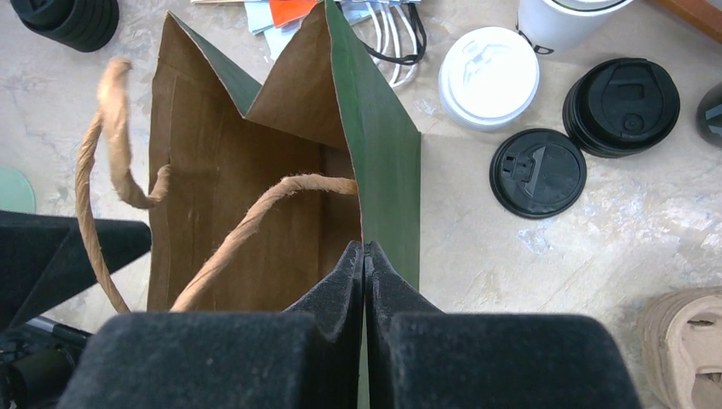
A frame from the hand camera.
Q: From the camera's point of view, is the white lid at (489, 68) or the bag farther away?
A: white lid
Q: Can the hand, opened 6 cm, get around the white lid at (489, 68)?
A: no
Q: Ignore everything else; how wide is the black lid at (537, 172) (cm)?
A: 8.7
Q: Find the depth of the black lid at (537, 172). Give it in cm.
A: 35.5
